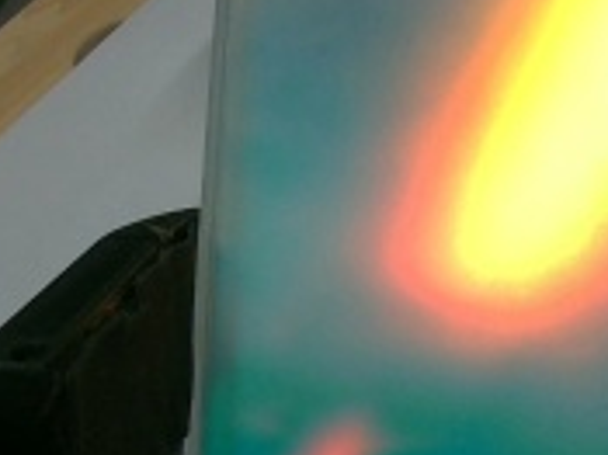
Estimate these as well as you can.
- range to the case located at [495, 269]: 7.9 centimeters
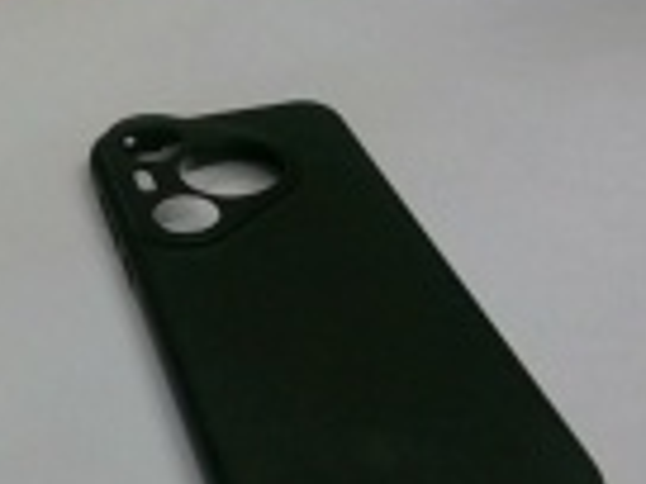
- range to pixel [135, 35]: 36.8 centimeters
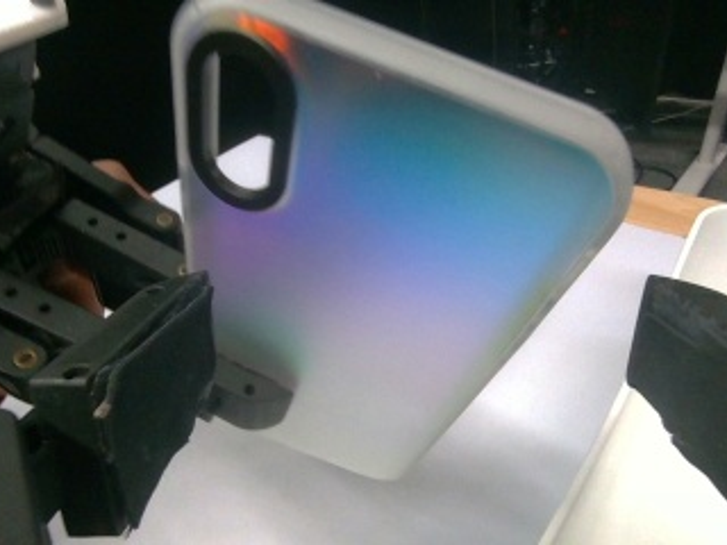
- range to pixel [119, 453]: 6.4 centimeters
